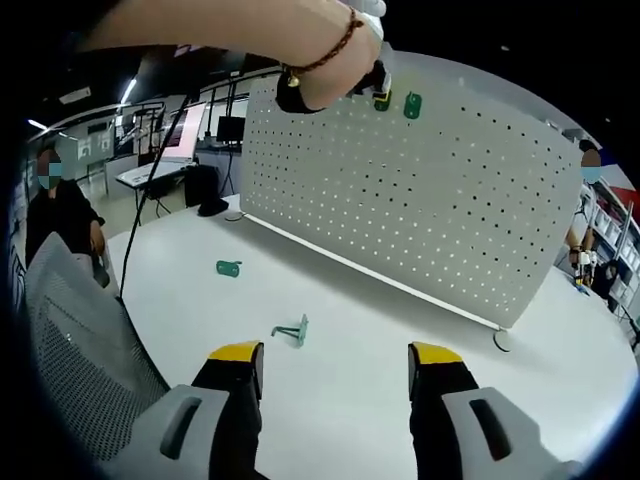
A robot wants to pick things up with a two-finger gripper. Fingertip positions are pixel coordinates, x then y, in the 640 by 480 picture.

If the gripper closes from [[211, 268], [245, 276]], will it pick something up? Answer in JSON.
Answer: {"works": true}

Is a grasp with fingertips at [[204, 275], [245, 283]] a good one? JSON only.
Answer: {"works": false, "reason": "misses"}

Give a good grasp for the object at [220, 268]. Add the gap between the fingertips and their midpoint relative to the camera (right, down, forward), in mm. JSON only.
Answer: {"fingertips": [[209, 268], [248, 275]], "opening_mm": 75, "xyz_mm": [-179, 45, 331]}

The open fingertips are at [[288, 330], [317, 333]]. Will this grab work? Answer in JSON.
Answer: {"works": true}

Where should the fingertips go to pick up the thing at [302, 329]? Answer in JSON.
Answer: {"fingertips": [[291, 330], [313, 333]]}

